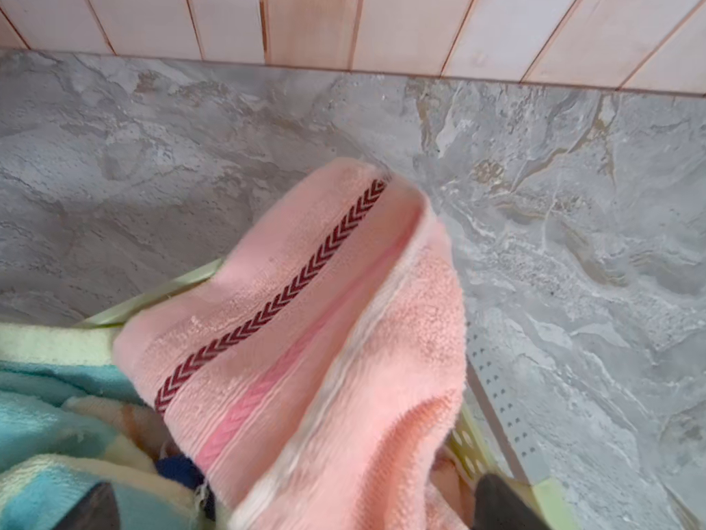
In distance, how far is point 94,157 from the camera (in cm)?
31.1

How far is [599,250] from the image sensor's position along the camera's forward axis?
343 mm

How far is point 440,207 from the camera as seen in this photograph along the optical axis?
335 mm

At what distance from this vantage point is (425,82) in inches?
14.05

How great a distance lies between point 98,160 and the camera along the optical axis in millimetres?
311

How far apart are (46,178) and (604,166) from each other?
0.405m

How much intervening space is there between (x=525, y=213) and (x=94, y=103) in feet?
1.070

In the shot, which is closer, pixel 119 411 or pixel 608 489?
pixel 119 411

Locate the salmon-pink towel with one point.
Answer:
(293, 315)

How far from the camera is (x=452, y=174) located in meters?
0.342

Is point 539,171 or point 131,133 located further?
point 539,171

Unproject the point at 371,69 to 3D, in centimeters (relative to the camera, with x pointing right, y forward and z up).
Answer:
(1.3, 35.9, 14.4)

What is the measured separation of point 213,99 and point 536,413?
300mm

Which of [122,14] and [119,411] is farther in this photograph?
[122,14]

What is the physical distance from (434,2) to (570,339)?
0.737ft

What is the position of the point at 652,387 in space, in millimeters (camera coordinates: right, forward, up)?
(188, 325, -72)

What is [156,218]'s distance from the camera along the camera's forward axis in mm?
307

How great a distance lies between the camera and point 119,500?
177 mm
